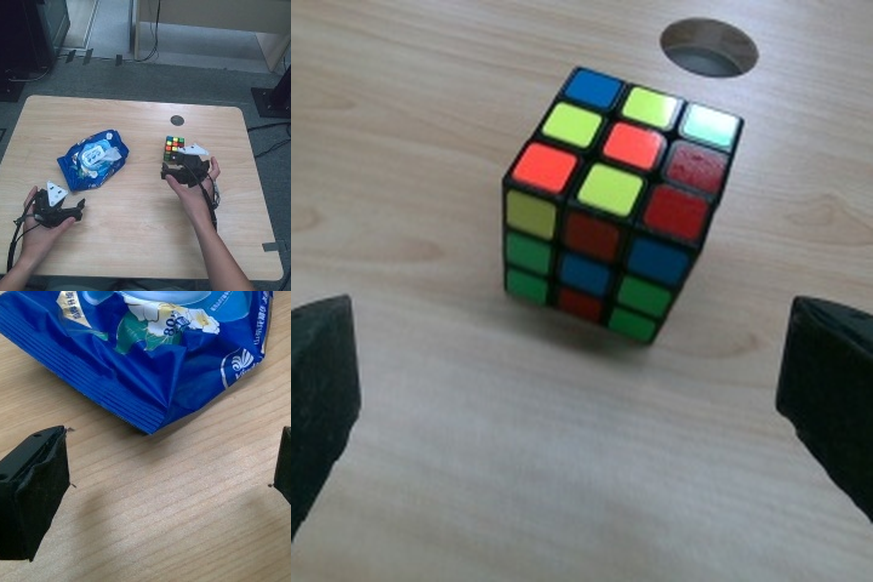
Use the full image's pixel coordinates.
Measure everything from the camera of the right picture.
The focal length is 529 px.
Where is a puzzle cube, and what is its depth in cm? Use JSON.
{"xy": [612, 207], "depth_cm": 14.4}
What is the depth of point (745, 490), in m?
0.158
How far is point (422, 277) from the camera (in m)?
0.192
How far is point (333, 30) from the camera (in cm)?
26.3
